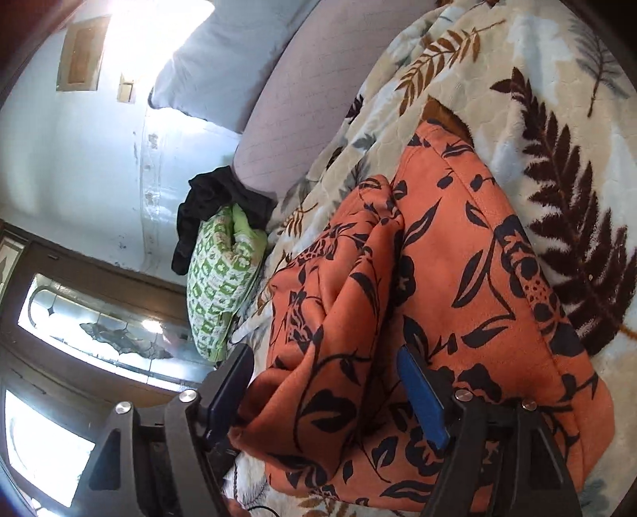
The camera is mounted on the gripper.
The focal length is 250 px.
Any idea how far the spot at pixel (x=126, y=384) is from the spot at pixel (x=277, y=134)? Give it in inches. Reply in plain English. The vector from the spot at pixel (x=126, y=384) to the spot at pixel (x=277, y=134) has a length of 49.8 inches.
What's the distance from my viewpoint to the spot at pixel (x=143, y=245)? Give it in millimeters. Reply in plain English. Looking through the camera, the spot at pixel (x=143, y=245) is about 1085 millimeters away.
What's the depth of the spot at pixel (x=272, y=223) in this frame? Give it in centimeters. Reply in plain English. From the lens, the spot at pixel (x=272, y=223) is about 56.8 centimeters away.
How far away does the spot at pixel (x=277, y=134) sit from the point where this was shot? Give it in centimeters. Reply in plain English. Measured from the camera, the spot at pixel (x=277, y=134) is 42.6 centimeters away.
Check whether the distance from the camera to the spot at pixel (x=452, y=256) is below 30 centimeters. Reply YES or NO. YES
